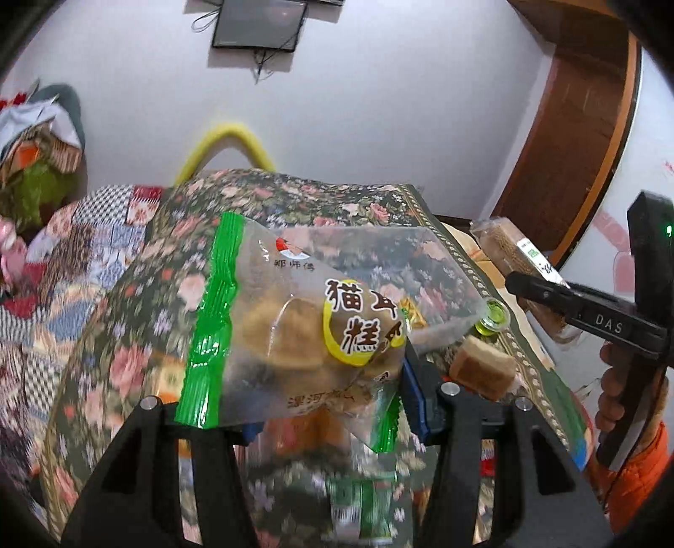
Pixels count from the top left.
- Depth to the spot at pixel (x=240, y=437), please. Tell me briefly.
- Around 6.1 cm.
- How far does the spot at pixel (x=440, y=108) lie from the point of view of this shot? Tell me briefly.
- 130.9 cm.
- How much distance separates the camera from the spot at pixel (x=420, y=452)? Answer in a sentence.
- Its depth is about 19.3 cm.
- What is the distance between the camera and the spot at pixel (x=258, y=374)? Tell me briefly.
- Close to 6.5 cm.
